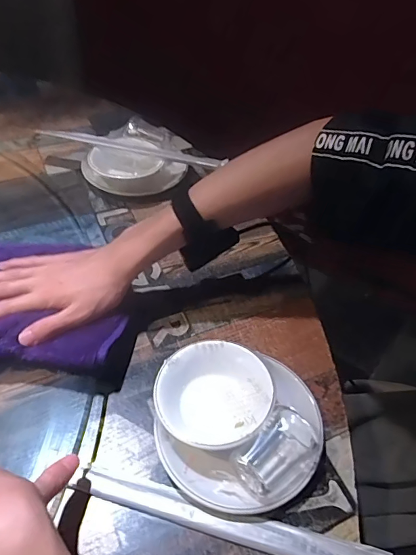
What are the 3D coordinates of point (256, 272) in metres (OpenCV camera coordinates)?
(0.066, -0.006, 0.564)

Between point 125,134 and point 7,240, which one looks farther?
point 125,134

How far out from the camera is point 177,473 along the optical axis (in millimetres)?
363

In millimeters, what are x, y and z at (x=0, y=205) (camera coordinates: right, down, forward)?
(-309, -107, 641)

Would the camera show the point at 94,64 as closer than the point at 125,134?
No

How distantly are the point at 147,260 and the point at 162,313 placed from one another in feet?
0.29

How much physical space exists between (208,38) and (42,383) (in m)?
1.16

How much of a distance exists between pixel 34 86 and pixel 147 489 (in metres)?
0.89

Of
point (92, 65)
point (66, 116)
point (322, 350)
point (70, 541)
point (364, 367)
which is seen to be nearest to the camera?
point (70, 541)

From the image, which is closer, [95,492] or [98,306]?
[95,492]

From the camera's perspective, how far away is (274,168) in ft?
1.34

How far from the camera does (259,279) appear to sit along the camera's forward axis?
556mm

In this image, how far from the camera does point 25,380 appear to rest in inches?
17.34

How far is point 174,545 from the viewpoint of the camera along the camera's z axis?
34.3cm

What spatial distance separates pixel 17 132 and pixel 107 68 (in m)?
0.43

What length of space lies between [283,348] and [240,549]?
214 mm

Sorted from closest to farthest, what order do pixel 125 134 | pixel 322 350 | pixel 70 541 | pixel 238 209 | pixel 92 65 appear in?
pixel 70 541
pixel 238 209
pixel 322 350
pixel 125 134
pixel 92 65

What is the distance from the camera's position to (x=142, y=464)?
1.268ft

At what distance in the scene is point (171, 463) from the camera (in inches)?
14.48

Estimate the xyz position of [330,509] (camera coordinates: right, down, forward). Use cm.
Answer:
(11.2, 21.2, 36.6)

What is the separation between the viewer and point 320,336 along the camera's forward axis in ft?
1.64

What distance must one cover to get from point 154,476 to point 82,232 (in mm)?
355

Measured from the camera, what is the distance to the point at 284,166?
0.41 meters
